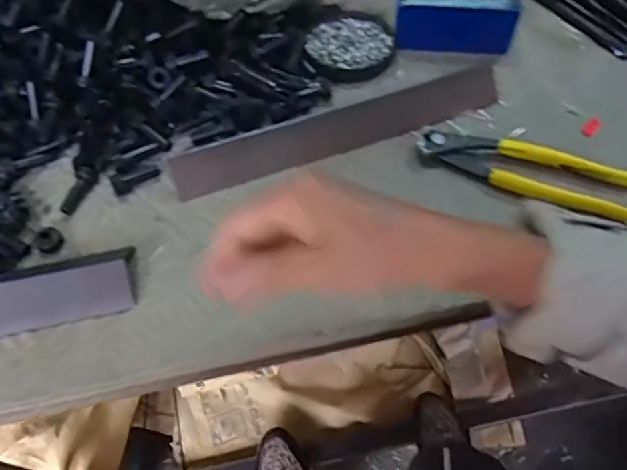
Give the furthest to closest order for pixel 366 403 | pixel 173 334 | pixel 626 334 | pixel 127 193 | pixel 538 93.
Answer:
pixel 366 403, pixel 538 93, pixel 127 193, pixel 173 334, pixel 626 334

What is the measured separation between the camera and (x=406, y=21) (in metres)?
0.528

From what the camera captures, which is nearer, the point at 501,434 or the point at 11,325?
the point at 11,325

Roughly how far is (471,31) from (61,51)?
14.77 inches

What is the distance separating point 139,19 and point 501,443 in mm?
1022

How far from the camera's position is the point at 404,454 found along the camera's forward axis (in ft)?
3.576

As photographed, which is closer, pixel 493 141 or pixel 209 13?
pixel 493 141

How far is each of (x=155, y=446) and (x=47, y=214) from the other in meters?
0.850

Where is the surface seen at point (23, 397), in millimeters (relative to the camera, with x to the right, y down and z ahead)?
(-182, 102, 328)

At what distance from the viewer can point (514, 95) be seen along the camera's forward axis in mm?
473

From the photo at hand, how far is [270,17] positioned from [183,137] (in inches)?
5.95

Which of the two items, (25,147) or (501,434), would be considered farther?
(501,434)

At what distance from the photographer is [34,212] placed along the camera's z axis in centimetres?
40.5

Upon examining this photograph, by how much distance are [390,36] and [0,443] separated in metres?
0.633

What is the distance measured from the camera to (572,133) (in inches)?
17.43

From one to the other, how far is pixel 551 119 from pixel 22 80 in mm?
443

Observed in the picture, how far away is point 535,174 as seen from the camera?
16.02 inches

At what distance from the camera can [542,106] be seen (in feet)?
1.522

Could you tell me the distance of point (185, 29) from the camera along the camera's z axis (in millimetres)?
468

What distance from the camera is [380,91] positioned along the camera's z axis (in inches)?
18.28

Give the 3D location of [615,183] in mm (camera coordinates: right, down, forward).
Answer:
(233, -40, 405)

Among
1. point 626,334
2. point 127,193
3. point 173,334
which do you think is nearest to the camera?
point 626,334

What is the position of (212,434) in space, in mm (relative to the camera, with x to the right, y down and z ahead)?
(-188, 369, 969)
